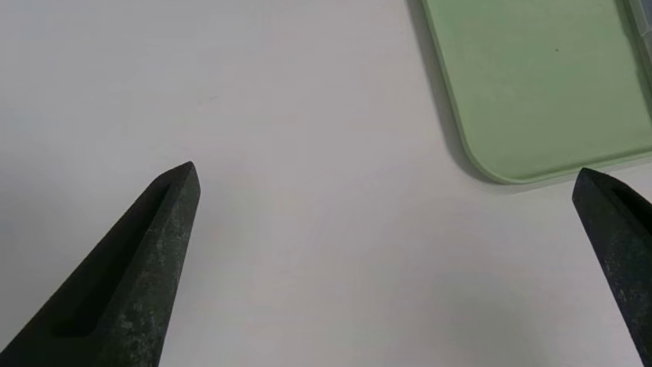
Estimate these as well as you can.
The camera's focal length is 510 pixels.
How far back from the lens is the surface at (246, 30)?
Roughly 0.326 m

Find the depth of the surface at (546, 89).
Roughly 0.333 m

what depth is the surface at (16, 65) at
Roughly 0.308 m

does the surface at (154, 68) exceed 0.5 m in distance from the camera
No

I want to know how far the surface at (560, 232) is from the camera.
Roughly 0.314 m

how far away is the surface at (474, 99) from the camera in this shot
Roughly 0.326 m

